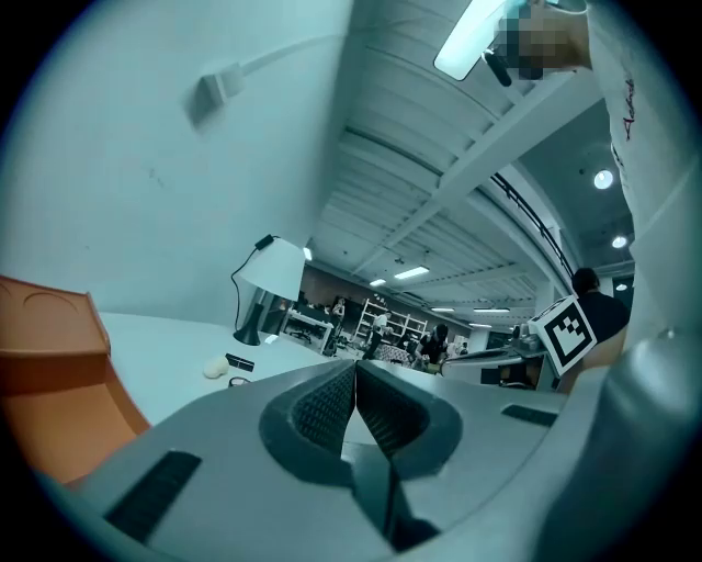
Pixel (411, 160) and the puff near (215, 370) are 2.08 m apart.
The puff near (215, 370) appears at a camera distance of 0.24 m.
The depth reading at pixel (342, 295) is 4.66 m.
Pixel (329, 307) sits 4.60 m from the camera.
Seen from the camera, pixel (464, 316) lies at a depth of 4.47 m.
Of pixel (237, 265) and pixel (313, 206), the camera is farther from pixel (313, 206).
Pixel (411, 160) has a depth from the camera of 1.49 m.
